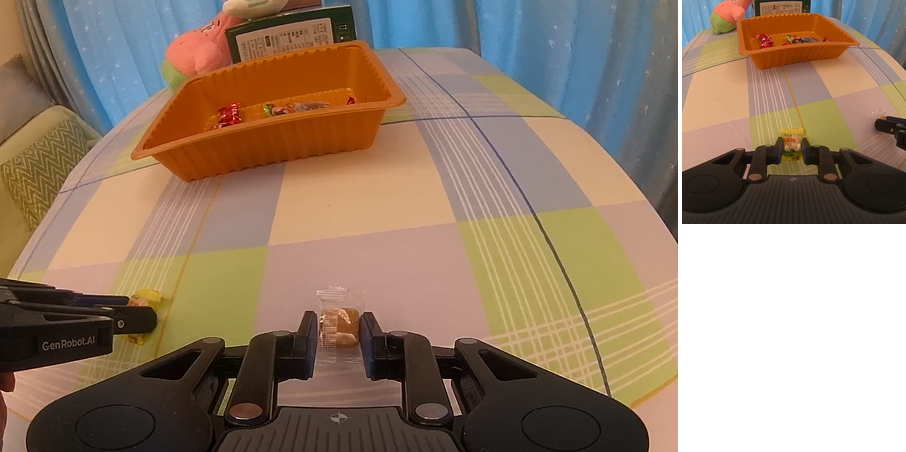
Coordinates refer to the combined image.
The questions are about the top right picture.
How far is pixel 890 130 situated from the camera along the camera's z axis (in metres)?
0.14

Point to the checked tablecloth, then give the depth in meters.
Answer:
(719, 96), 0.208 meters

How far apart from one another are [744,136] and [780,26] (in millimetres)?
334

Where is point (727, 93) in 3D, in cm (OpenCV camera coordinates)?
(-12.3, -3.4, 21.3)

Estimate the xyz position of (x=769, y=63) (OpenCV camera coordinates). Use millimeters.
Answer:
(-49, -96, 242)

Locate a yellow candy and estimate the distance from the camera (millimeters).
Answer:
(791, 145), 143 millimeters

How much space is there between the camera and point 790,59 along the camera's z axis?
0.828 ft

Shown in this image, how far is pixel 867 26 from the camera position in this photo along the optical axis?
61.7 centimetres

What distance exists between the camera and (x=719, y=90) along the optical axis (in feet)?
0.71

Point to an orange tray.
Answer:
(789, 57)

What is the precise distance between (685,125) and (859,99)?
0.33 m

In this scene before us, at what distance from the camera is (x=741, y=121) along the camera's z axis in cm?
18.5

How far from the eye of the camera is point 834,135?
0.600ft

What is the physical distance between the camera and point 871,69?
0.29 metres

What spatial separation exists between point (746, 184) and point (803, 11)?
50.8cm

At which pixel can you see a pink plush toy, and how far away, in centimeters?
(729,13), 31.4 centimeters

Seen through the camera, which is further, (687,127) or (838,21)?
(838,21)

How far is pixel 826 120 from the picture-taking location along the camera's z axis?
0.646 ft

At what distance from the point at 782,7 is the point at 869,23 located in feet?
2.12

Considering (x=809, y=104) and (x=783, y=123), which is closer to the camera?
(x=783, y=123)

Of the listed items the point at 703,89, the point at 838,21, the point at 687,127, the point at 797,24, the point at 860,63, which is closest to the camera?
the point at 687,127
